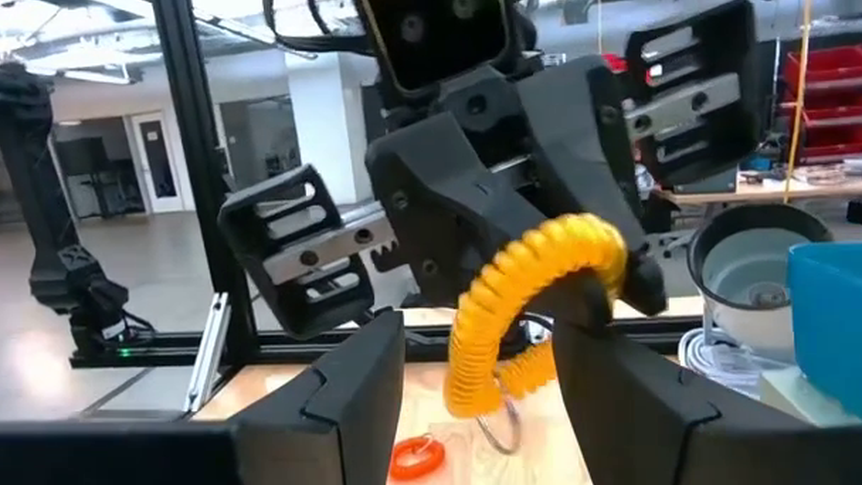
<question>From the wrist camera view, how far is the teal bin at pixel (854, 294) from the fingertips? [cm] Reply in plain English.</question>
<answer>That's about 20.2 cm.</answer>
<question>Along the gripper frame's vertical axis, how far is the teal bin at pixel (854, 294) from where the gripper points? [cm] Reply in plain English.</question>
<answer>Move the gripper 3.5 cm down.</answer>
